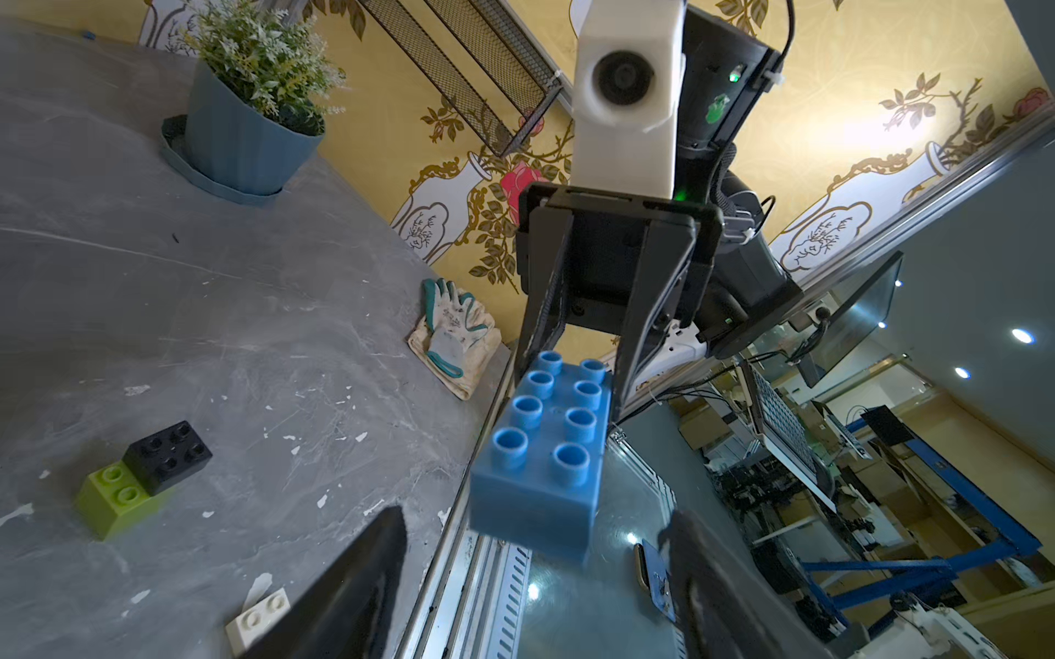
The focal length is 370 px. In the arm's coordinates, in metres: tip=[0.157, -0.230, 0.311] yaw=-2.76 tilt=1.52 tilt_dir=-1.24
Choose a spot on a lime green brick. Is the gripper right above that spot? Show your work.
Lime green brick: pixel (111, 496)
Going straight down, the gripper lands at: (530, 528)
Error right in the image ~ -0.108 m
Error up in the image ~ 0.089 m
Image right, in the arm's axes = (cos(yaw), sin(yaw)) = (cos(-2.76), sin(-2.76)) = (-0.928, -0.372)
Image up, in the arm's axes = (-sin(yaw), cos(yaw)) = (0.372, -0.928)
Move = error right * image right + error up * image up = -0.108 * (-0.928, -0.372) + 0.089 * (0.372, -0.928) = (0.133, -0.042) m
Goal = tip + move = (0.157, -0.230) + (0.133, -0.042) = (0.290, -0.272) m
Length of the move = sqrt(0.133**2 + (-0.042)**2) = 0.139 m
Lined up (within 0.02 m)? 0.139 >= 0.02, so no
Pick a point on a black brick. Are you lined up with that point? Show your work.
Black brick: pixel (168, 453)
Going straight down, the gripper lands at: (530, 528)
Error right in the image ~ -0.099 m
Error up in the image ~ 0.112 m
Image right, in the arm's axes = (cos(yaw), sin(yaw)) = (cos(-2.76), sin(-2.76)) = (-0.928, -0.372)
Image up, in the arm's axes = (-sin(yaw), cos(yaw)) = (0.372, -0.928)
Move = error right * image right + error up * image up = -0.099 * (-0.928, -0.372) + 0.112 * (0.372, -0.928) = (0.134, -0.067) m
Goal = tip + move = (0.157, -0.230) + (0.134, -0.067) = (0.291, -0.297) m
Length of the move = sqrt(0.134**2 + (-0.067)**2) = 0.150 m
Lined up (within 0.02 m)? 0.150 >= 0.02, so no
